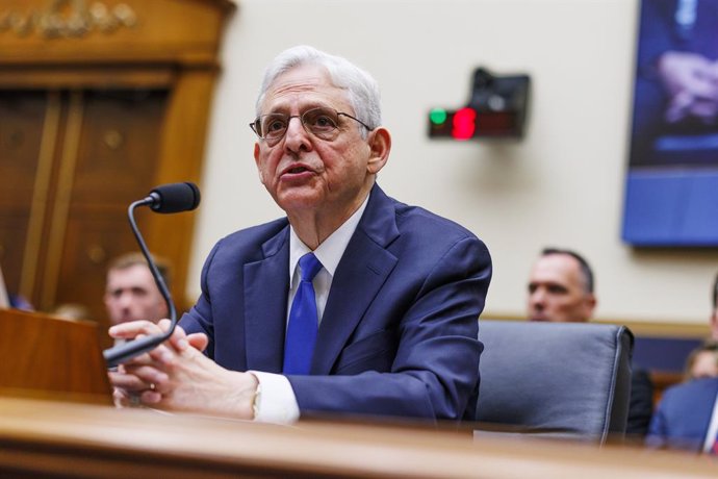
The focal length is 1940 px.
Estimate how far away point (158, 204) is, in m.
2.47
